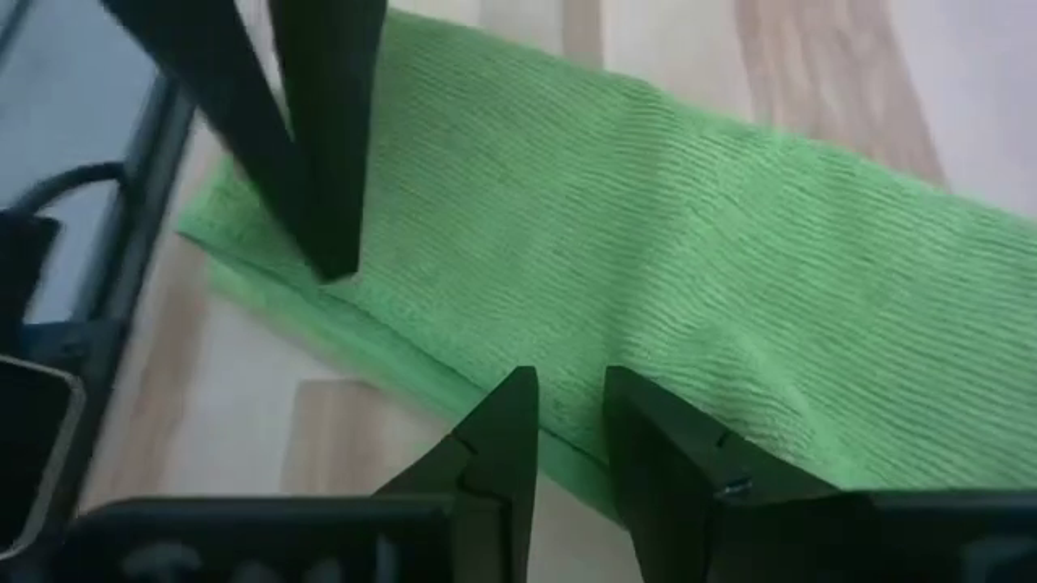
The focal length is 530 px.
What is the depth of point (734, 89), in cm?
16.0
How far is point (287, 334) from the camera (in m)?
0.145
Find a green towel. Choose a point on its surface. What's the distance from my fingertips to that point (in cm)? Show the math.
Where the fingertips would meet: pixel (571, 383), depth ≈ 10.9 cm
Green towel: pixel (606, 227), depth ≈ 13.4 cm
Ahead = object depth - fingertip depth = 13.4 - 10.9 = 2.5 cm
Right of the fingertips ≈ 1.1 cm
Down from the fingertips ≈ -3.5 cm
Total distance = sqrt(ahead^2 + right^2 + down^2) = sqrt(2.5^2 + 1.1^2 + (-3.5)^2) = 4.4 cm
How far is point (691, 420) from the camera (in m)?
0.079
